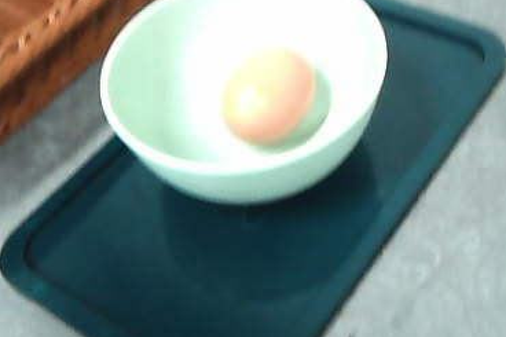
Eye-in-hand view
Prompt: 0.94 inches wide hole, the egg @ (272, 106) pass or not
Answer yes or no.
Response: no

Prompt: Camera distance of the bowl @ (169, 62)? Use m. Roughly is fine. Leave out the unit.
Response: 0.33

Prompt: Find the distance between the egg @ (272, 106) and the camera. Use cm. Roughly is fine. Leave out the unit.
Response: 30

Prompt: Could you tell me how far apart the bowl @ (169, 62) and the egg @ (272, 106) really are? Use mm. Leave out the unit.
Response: 67

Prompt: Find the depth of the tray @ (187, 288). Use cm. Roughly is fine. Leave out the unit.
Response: 30

